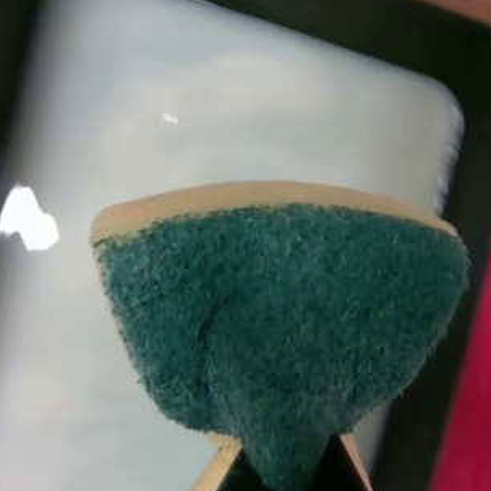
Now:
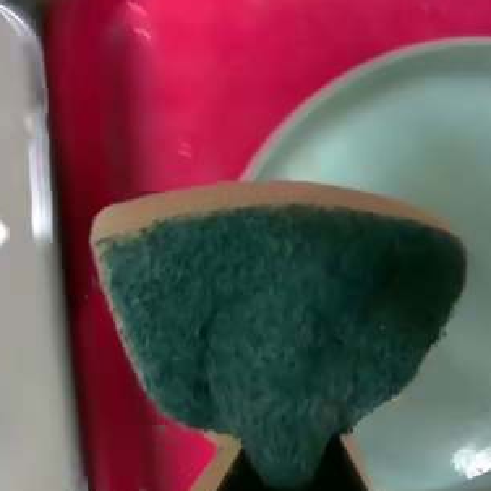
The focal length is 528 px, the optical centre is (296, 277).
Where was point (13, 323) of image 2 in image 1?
hidden
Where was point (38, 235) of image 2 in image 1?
hidden
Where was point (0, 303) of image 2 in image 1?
hidden
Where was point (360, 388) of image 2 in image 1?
on the gripper
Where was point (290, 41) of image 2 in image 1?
out of view
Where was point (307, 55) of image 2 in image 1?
out of view
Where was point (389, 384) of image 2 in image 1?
on the gripper
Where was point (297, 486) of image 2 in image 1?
on the gripper
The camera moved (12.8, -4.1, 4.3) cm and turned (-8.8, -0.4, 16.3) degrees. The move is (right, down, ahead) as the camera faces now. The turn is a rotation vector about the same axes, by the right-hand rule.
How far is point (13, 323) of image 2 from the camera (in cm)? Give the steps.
Match in image 1: hidden, so can't triangulate
Estimated depth ≈ 18.0 cm
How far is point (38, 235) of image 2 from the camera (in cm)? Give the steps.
Match in image 1: hidden, so can't triangulate
Estimated depth ≈ 17.7 cm
